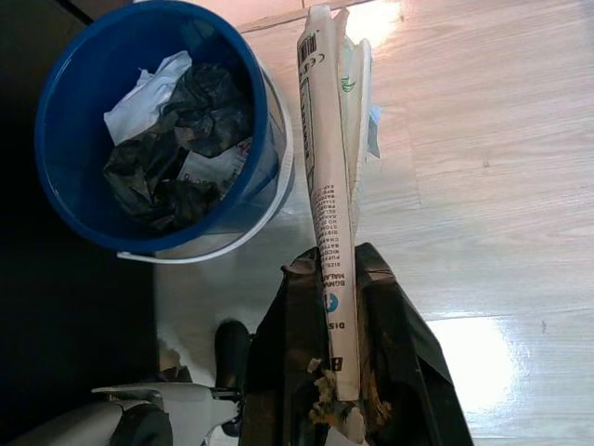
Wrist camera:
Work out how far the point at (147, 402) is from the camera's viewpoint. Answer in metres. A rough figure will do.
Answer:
about 0.38 metres
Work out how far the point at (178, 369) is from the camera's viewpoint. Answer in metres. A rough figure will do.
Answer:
about 0.64 metres
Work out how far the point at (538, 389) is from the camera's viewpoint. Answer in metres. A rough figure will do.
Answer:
about 0.57 metres
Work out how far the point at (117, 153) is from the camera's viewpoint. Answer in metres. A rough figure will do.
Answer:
about 0.51 metres
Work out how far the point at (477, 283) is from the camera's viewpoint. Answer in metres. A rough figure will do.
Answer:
about 0.60 metres
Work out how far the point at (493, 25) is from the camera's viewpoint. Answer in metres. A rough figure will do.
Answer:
about 0.61 metres
